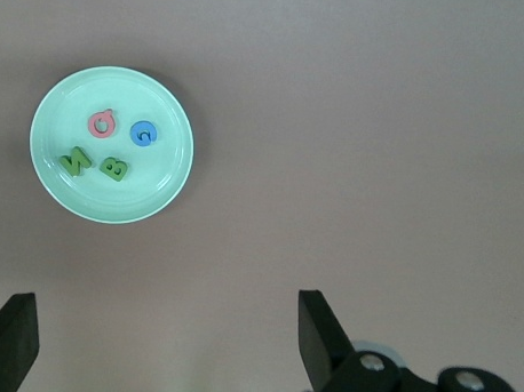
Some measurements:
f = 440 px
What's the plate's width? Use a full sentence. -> The estimated width of the plate is 197 mm.
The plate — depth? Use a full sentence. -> Relative to the camera, the plate sits at a depth of 559 mm.
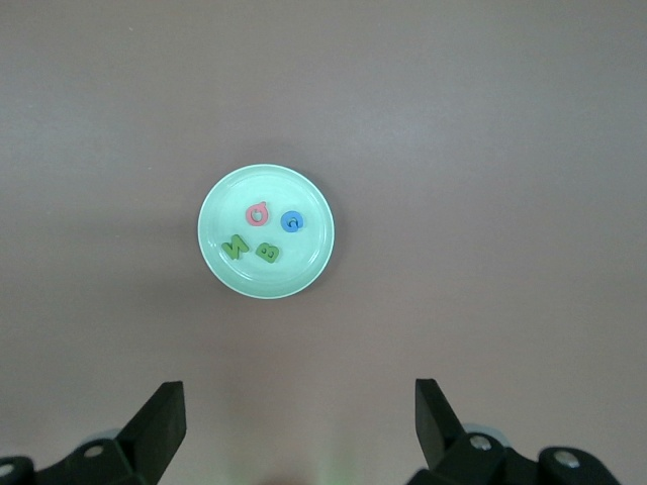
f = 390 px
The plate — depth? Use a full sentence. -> Relative to the camera, the plate sits at a depth of 587 mm.
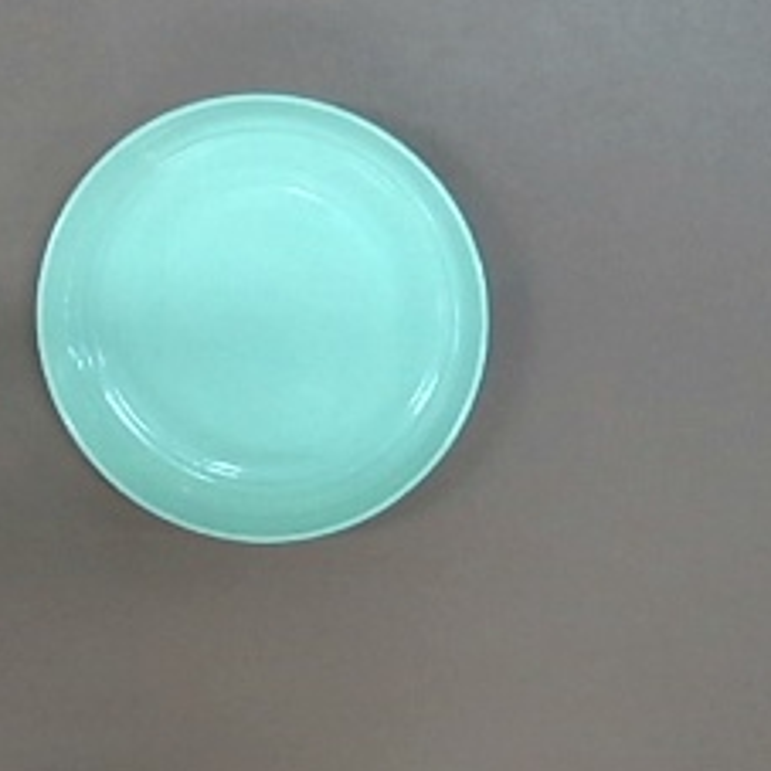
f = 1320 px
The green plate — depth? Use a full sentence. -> Relative to the camera, the green plate sits at a depth of 595 mm.
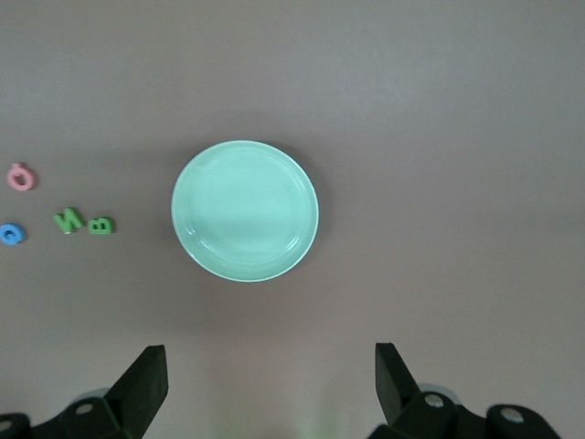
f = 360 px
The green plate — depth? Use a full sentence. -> Relative to the camera, the green plate sits at a depth of 500 mm.
